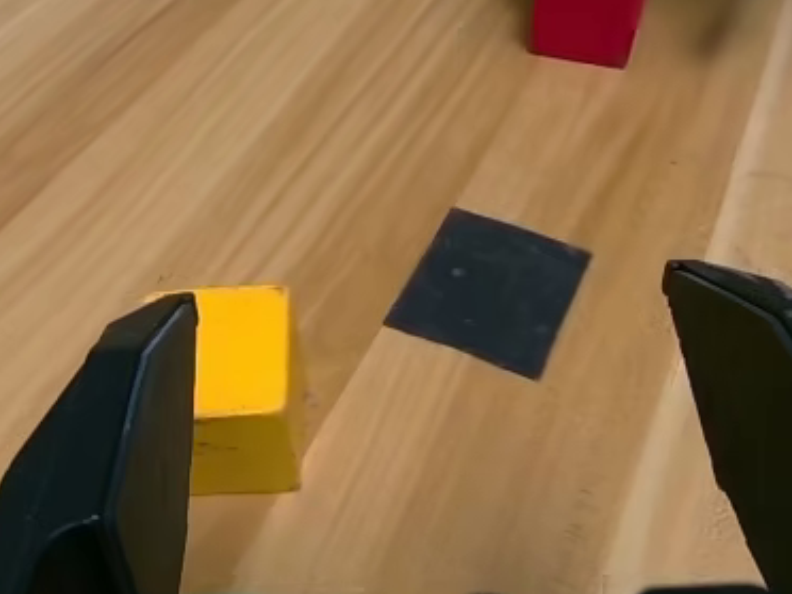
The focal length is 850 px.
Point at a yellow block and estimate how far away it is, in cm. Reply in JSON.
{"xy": [237, 386], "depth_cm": 20.4}
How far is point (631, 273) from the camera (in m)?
0.268
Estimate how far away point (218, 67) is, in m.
0.354
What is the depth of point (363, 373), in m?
0.251
